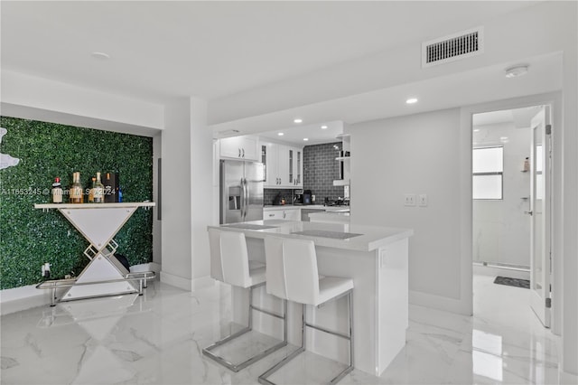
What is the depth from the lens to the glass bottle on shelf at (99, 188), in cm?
407.4
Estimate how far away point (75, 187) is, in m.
3.934
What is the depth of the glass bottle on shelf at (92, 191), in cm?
403.5
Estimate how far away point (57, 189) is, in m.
3.824
